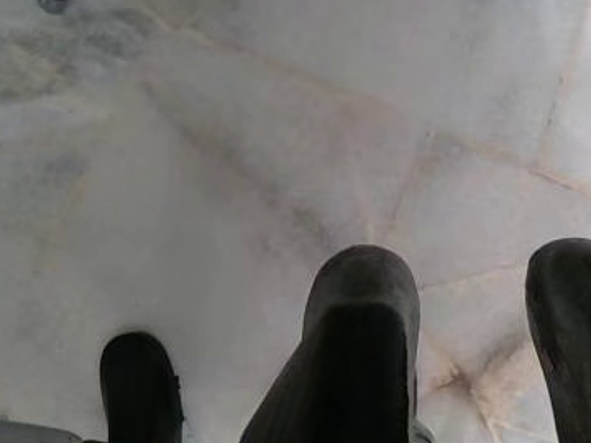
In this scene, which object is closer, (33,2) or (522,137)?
(522,137)

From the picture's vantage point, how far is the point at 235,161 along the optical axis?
0.67m

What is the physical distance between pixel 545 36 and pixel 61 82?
1.609ft

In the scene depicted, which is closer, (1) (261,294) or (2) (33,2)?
(1) (261,294)

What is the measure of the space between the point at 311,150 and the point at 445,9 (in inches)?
7.75

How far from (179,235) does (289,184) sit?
0.391 feet

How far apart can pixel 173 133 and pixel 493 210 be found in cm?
32.6

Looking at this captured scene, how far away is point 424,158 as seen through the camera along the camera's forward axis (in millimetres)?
641

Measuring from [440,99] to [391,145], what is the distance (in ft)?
0.22

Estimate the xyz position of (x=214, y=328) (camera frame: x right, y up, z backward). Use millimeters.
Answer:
(-77, -105, -653)

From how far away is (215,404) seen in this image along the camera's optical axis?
64.5 cm

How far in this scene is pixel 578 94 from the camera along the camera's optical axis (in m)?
0.63

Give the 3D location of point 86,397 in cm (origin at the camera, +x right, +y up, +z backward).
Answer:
(-20.2, -17.2, -66.4)

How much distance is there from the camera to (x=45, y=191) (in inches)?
27.25

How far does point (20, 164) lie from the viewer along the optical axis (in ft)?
2.29

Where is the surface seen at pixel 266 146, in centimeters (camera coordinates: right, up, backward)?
(-2.7, 7.4, -66.4)

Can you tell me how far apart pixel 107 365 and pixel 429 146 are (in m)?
0.38

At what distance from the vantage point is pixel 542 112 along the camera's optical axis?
0.63 meters

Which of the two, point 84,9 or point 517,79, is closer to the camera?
point 517,79

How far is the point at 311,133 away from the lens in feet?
2.16

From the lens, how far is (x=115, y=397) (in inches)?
25.12
